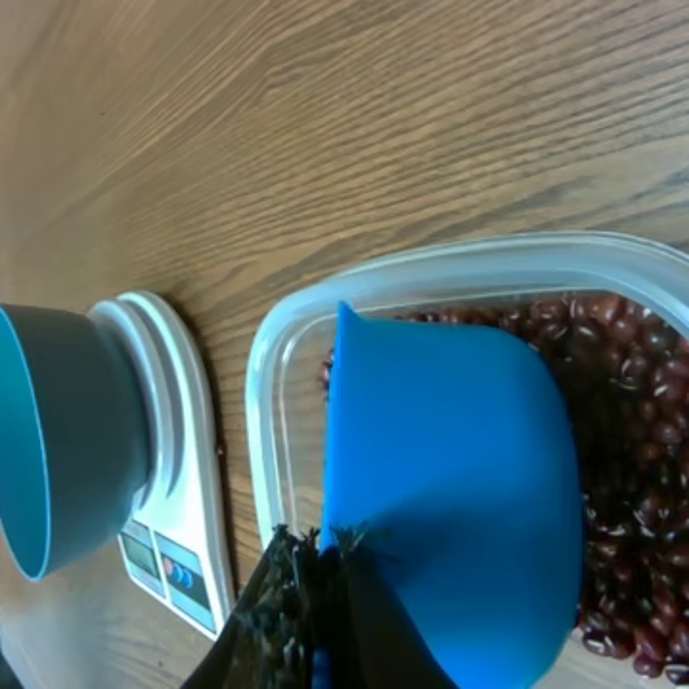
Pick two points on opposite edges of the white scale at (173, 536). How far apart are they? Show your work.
True size ≈ 21.8 cm
Edges: (142, 293), (184, 620)
Size in pixels = √((184 - 142)² + (620 - 293)²) = 330 px
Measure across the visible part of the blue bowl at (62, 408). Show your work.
True size ≈ 13.8 cm
Edges: (44, 310), (85, 553)
Size in pixels = √((85 - 44)² + (553 - 310)²) = 246 px
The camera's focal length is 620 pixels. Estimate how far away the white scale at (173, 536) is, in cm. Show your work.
Distance from the camera = focal length · true size / size in pixels = 620 · 21.8 / 330 = 41.0 cm
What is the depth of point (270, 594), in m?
0.07
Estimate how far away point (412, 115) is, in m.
0.24
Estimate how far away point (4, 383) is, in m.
0.43
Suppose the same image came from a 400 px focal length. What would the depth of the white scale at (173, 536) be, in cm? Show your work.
Distance from the camera = focal length · true size / size in pixels = 400 · 21.8 / 330 = 26.4 cm
